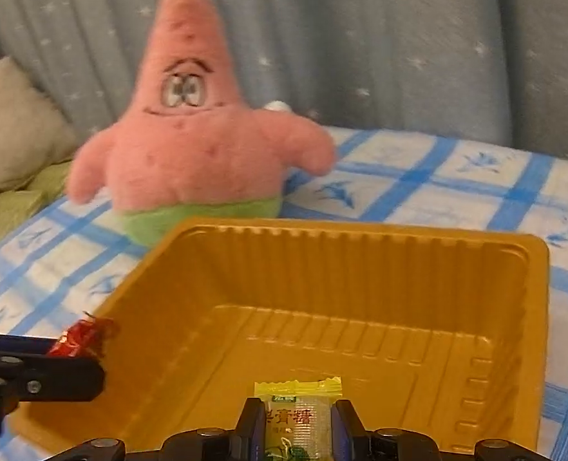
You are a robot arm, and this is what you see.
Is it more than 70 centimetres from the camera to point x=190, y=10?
No.

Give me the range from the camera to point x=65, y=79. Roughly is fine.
117 centimetres from the camera.

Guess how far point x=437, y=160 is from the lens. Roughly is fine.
The depth is 52 centimetres.

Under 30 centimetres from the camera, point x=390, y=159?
No.

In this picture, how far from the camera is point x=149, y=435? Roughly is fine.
29 centimetres from the camera.

